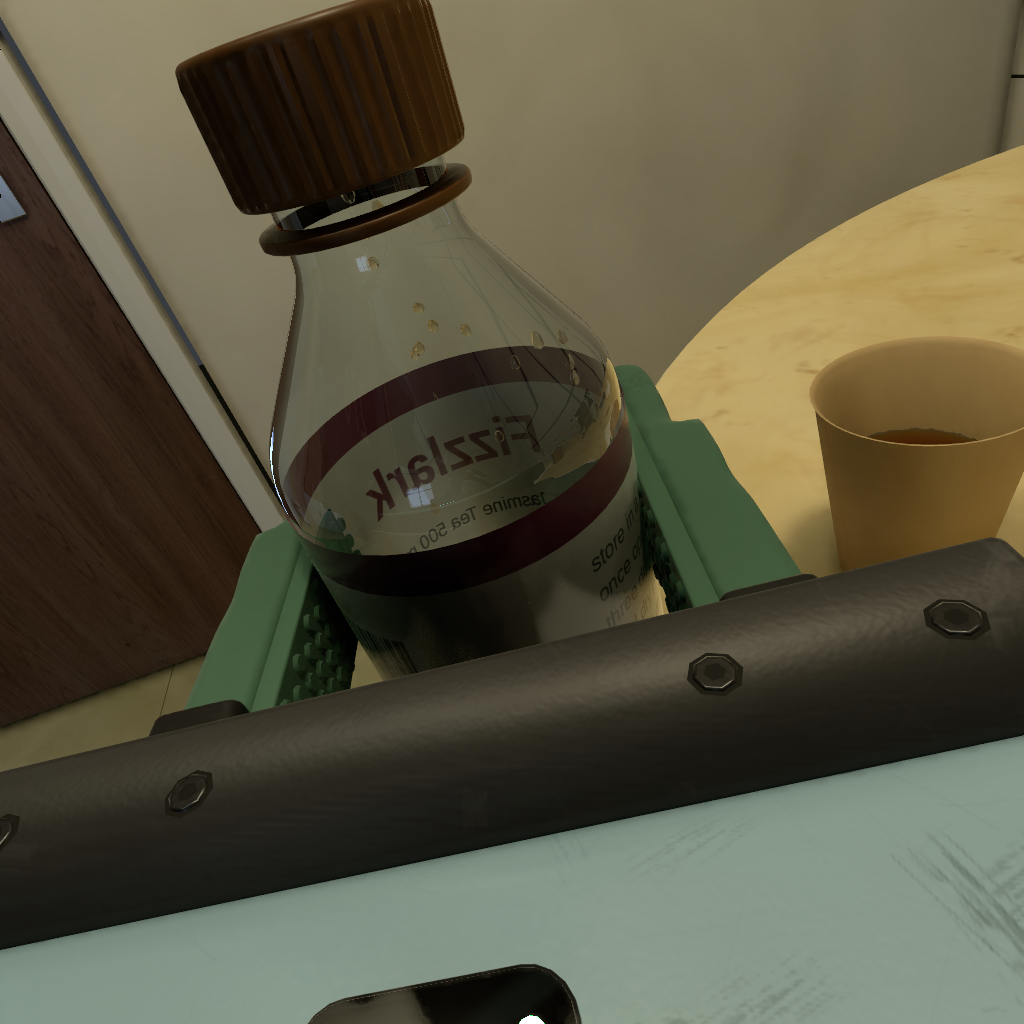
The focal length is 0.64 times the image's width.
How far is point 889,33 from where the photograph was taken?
3.941ft

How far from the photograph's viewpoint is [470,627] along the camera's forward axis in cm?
9.5

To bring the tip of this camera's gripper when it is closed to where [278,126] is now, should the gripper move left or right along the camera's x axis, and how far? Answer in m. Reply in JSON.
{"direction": "left", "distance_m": 0.018}

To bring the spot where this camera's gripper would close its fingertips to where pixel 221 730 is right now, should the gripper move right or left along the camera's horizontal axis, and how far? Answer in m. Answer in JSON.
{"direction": "left", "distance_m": 0.023}

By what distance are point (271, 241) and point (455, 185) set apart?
2.4cm

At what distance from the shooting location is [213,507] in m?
1.364

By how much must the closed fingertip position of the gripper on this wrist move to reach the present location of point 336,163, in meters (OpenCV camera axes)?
(-0.012, -0.023, -0.079)

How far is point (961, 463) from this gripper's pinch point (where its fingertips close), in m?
0.165

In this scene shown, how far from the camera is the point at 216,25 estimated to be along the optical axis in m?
0.994

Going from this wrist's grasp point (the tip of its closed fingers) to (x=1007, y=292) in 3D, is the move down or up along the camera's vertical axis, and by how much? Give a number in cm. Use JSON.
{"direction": "up", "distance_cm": 12.9}

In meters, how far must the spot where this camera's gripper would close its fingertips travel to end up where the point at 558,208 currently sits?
1.221

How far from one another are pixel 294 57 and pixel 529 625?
73 mm

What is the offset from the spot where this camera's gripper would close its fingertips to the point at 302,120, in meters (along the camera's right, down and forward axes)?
(-0.015, -0.026, -0.081)

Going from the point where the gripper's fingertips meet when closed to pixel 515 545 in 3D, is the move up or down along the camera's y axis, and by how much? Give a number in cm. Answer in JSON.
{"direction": "down", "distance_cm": 2.0}

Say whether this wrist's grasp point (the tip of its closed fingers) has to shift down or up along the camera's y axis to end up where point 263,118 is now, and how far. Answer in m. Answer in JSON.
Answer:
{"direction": "up", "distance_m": 0.027}

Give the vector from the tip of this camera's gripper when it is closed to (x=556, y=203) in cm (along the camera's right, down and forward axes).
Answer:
(8.9, -55.4, 108.2)

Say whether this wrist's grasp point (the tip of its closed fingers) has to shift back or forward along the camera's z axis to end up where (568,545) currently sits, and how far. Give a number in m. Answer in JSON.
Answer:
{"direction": "back", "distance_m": 0.059}

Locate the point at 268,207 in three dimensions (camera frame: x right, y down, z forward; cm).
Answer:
(-2.8, -3.5, 7.7)

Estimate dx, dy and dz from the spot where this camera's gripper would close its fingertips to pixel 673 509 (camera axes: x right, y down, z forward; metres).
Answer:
(0.031, 0.015, -0.052)
